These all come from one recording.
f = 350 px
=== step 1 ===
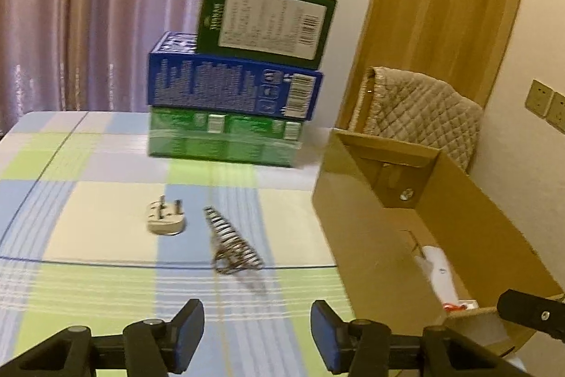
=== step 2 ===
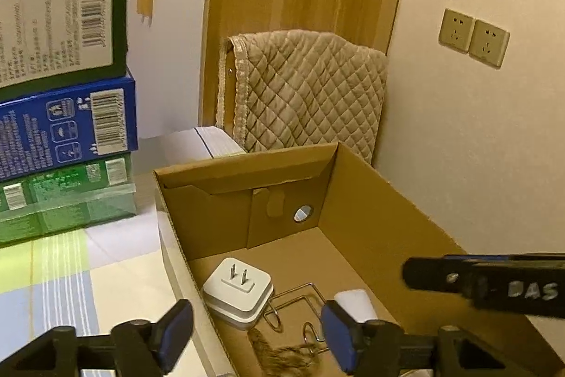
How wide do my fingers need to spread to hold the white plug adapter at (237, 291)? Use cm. approx. 6.4 centimetres
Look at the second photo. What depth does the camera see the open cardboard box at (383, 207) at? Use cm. approx. 34.0 centimetres
